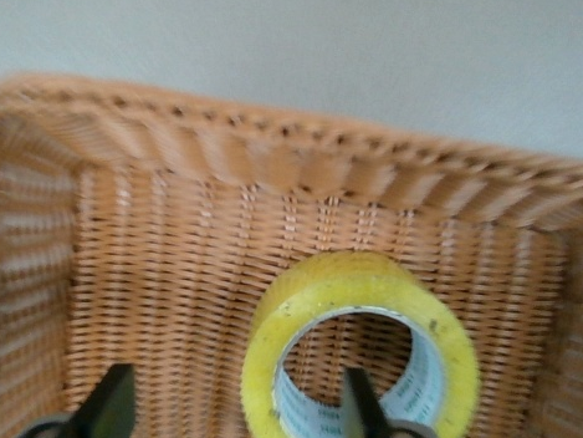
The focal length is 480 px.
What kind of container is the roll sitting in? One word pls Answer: Basket
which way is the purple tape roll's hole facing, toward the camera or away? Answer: The tape roll is yellow, not purple, and its hole faces the camera.
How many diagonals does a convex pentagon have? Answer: Five diagonals
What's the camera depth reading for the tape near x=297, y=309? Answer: 226 mm
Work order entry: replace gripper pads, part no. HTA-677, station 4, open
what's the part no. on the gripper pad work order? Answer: HTA-677
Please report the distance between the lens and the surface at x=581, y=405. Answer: 266 mm
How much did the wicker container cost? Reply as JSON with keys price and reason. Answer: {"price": null, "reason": "can't tell the cost from a photo"}
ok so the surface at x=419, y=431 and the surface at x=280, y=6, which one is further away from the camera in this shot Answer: the surface at x=280, y=6
